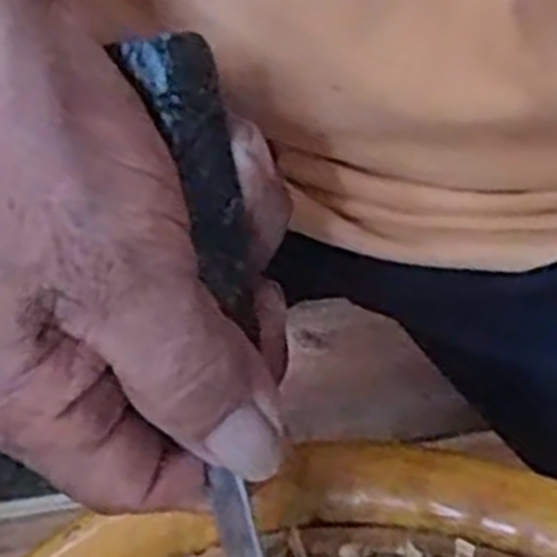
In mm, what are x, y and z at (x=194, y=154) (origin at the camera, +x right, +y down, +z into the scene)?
(-17, -26, 205)

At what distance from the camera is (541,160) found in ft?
0.89

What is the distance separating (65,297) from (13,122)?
3.3cm

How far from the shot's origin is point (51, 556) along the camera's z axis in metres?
0.27

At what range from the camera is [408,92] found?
0.23m

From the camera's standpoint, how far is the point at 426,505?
0.851 ft

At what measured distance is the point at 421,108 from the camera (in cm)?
23.2

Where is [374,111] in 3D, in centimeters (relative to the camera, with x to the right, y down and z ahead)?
(2.4, -4.1, 23.9)

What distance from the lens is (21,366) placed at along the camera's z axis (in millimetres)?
193

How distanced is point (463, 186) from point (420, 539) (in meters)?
0.10

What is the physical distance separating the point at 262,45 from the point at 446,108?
1.85 inches

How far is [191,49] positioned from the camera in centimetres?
20.4

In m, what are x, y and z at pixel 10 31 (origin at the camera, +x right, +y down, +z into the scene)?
(-0.050, -0.046, 0.183)

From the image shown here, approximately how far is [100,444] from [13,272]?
4.5cm

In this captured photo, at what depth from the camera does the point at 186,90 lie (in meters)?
0.20

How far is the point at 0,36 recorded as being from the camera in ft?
0.60

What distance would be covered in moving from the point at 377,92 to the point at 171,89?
0.06m

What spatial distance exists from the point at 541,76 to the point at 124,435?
0.12 meters
